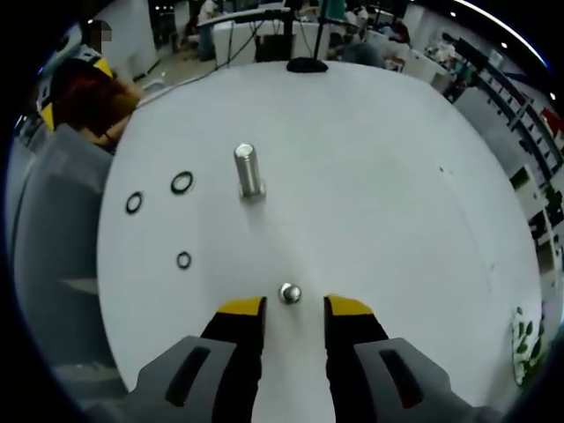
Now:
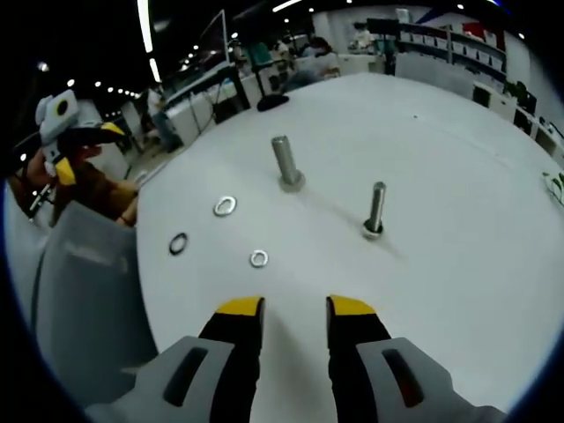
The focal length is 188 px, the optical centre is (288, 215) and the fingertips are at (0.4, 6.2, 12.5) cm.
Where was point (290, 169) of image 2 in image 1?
[251, 180]
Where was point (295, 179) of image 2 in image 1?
[254, 191]
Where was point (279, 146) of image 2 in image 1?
[243, 162]
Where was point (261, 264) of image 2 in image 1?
[185, 265]
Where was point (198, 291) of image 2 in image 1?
[135, 262]
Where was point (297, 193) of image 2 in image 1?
[251, 205]
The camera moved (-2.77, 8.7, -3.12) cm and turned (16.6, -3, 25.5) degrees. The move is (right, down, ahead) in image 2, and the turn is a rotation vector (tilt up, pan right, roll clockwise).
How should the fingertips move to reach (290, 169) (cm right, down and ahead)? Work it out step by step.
Match in image 1: (251, 180)
Lens distortion: small
Corrected for the turn = (251, 180) rotated by (-16.6, 3, -25.5) degrees = (261, 250)
Shift in y = 250 - 169 = 81 px
Pixels from centre = 250 - 215 = 35 px
Depth = (focal length × move down - pixels from centre × move ahead) / shift = (188 × 8.7 - 35 × (-3.12)) / 81 = (1635.6 - (-109.2)) / 81 = 1744.8 / 81 = 21.5 cm
Right of the camera = (x - centre x) × depth / focal length = (290 - 288) × 21.5 / 188 = 0.2 cm
Down from the camera = (y - centre y) × depth / focal length = (169 - 215) × 21.5 / 188 = -5.3 cm
Offset = (right, down, depth) - fingertips = (0.2, -5.3, 21.5) - (0.4, 6.2, 12.5) = (-0.2, -11.5, 9.0) cm
Between the fingers? no
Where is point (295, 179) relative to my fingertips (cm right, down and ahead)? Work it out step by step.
Match in image 1: (254, 191)
Lens distortion: small
Corrected for the turn = (254, 191) rotated by (-16.6, 3, -25.5) degrees = (268, 259)
Shift in y = 259 - 179 = 80 px
Pixels from centre = 259 - 215 = 44 px
Depth = (focal length × move down - pixels from centre × move ahead) / shift = (188 × 8.7 - 44 × (-3.12)) / 80 = (1635.6 - (-137.28)) / 80 = 1772.88 / 80 = 22.2 cm
Right of the camera ≈ 0.9 cm
Down from the camera ≈ -4.4 cm
Offset = (right, down, depth) - fingertips = (0.9, -4.4, 22.2) - (0.4, 6.2, 12.5) = (0.5, -10.6, 9.7) cm
Between the fingers? no
